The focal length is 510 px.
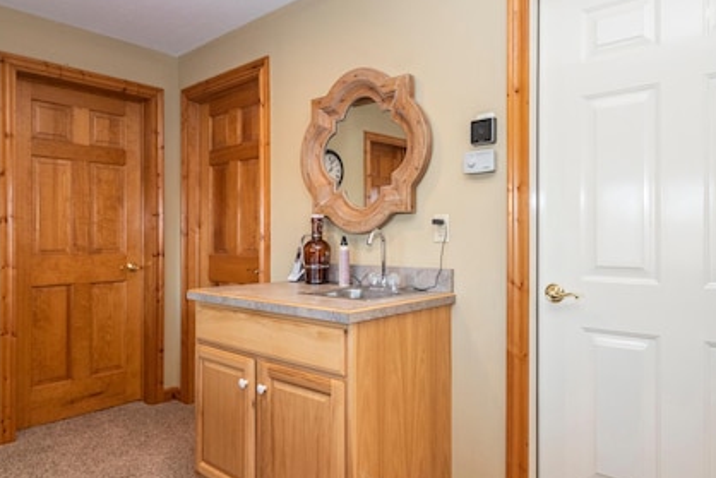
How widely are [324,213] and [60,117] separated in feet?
6.19

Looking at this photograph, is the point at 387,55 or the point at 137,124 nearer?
the point at 387,55

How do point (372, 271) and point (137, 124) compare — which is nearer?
point (372, 271)

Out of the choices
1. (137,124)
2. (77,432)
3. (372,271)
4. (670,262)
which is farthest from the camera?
(137,124)

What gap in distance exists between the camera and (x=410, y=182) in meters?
2.10

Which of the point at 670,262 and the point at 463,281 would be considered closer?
the point at 670,262

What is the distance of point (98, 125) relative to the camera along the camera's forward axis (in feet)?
10.8

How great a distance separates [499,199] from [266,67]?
161 cm

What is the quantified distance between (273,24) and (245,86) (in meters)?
0.46

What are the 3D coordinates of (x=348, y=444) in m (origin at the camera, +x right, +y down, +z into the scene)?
(-0.03, 0.65, 1.58)

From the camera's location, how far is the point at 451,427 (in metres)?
2.02

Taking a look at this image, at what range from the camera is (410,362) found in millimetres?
1819

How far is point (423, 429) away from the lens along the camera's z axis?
1878 mm

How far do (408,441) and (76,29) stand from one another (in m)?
2.99

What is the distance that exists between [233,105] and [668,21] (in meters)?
2.43

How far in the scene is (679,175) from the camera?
5.26 ft

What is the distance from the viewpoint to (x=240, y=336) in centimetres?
196

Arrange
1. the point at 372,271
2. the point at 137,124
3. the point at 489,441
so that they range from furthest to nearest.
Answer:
the point at 137,124 → the point at 372,271 → the point at 489,441

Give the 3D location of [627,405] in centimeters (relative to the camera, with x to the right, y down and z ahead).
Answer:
(90, 56, 169)

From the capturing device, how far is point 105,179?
330cm

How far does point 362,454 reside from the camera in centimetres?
161

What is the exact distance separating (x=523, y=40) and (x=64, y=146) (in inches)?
107

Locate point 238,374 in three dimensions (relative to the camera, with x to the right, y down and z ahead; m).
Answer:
(-0.46, 0.53, 1.96)
